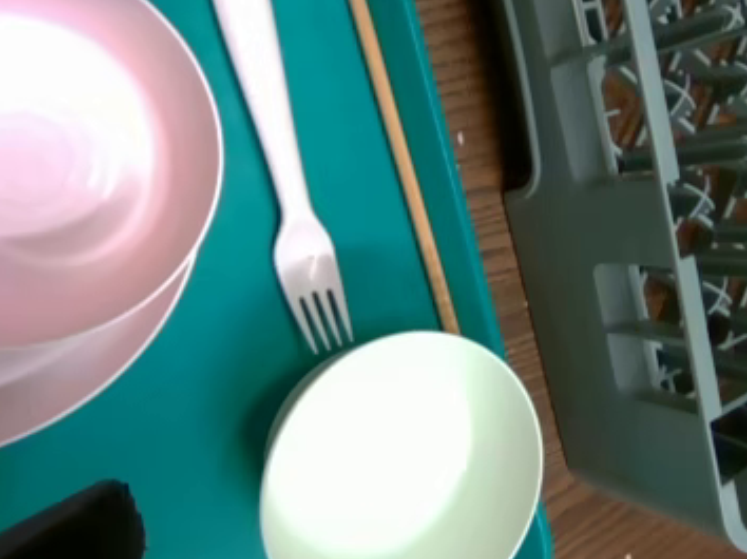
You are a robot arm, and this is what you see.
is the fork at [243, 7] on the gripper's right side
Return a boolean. False
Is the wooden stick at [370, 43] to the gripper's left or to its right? Left
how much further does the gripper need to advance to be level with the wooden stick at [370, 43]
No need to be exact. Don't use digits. Twenty-three centimetres
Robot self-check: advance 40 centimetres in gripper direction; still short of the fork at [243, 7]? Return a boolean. False
